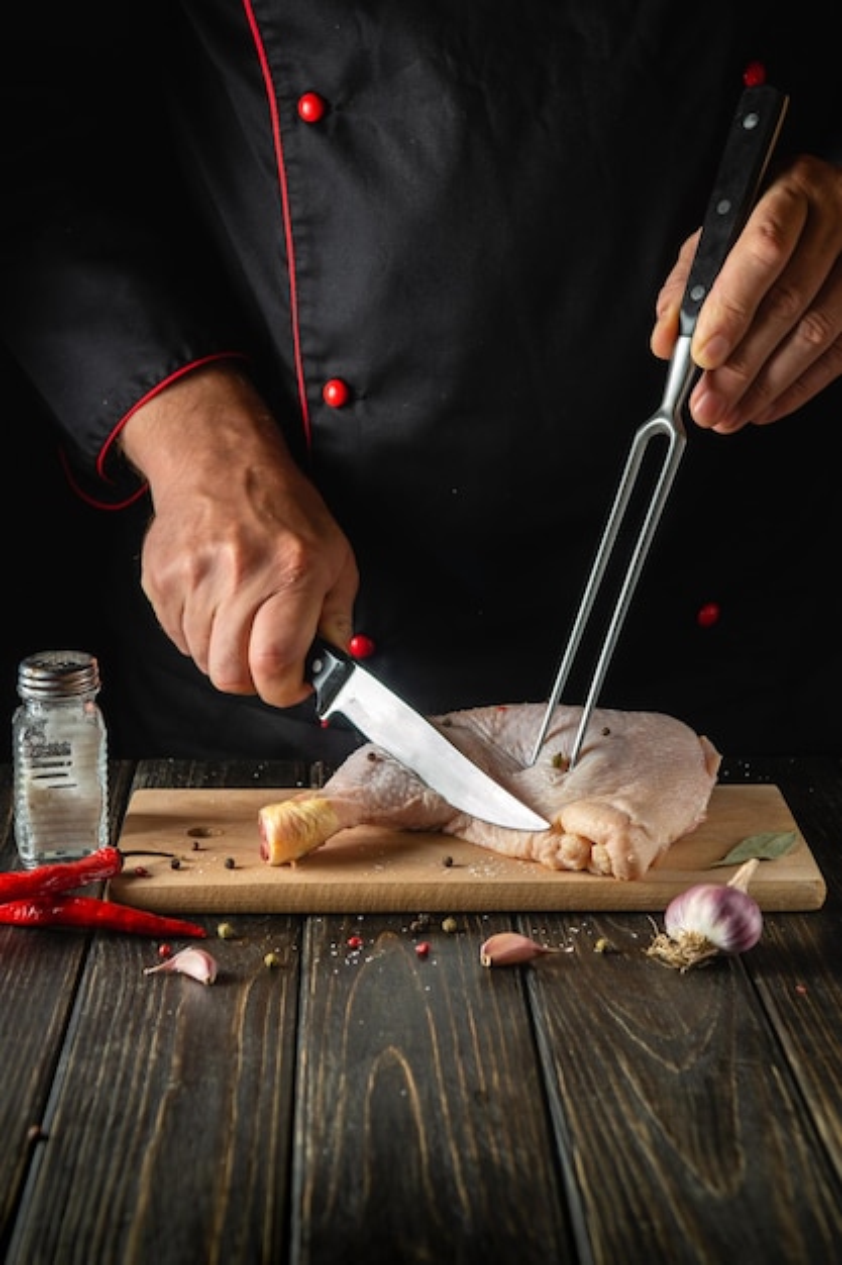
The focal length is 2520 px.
- I'm about to grab the glass salt shaker. How wide is it? In m, please.
- A grasp on the glass salt shaker requires a jaw opening of about 0.05 m.
- If I set the carving fork beside the raw chicken meat, which one is bigger?
- Comparing the carving fork with the raw chicken meat by longest dimension, the larger is the carving fork.
- What's the span of the wooden plank @ (421, 863) along its longest direction? In m, please.
- Measured end to end, the wooden plank @ (421, 863) is approximately 0.34 m.
- What is the longest dimension of the glass salt shaker? In m, please.
- At full length, the glass salt shaker measures close to 0.10 m.
- Compared to 0.01 m, is the kitchen knife wider? True or false?
- True
